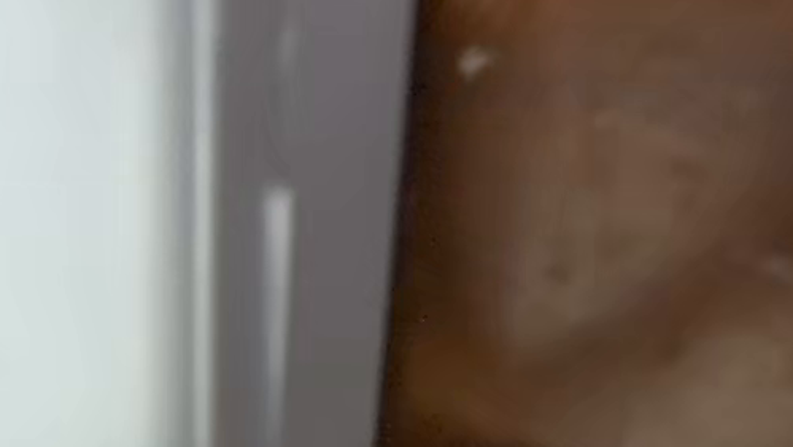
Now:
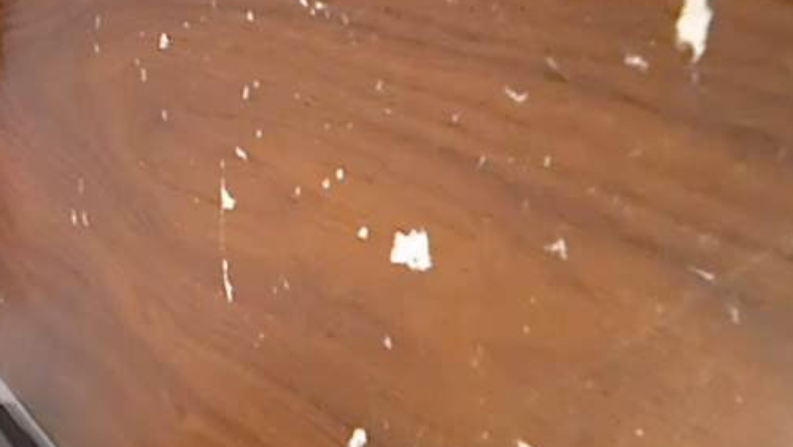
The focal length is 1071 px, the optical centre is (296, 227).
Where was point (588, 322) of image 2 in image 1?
hidden
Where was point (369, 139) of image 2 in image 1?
out of view
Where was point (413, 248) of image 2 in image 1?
out of view
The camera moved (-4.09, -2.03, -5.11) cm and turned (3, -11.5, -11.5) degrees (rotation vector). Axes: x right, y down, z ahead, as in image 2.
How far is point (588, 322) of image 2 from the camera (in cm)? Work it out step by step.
Match in image 1: hidden, so can't triangulate
Estimated depth ≈ 18.3 cm
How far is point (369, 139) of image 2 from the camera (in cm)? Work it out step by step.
Match in image 1: out of view, so can't triangulate
Estimated depth ≈ 23.1 cm
